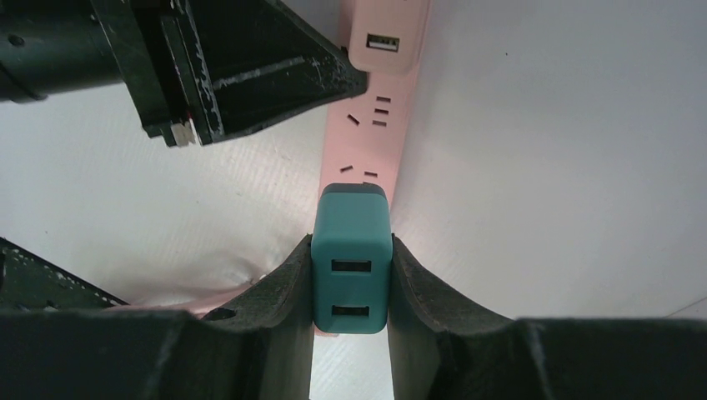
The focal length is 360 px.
the boxy teal plug longest visible dimension = 0.056 metres
width across the boxy teal plug = 0.026 metres
straight-line distance the pink power strip at pixel x=379, y=125 to the boxy teal plug at pixel x=351, y=258 = 0.098 metres
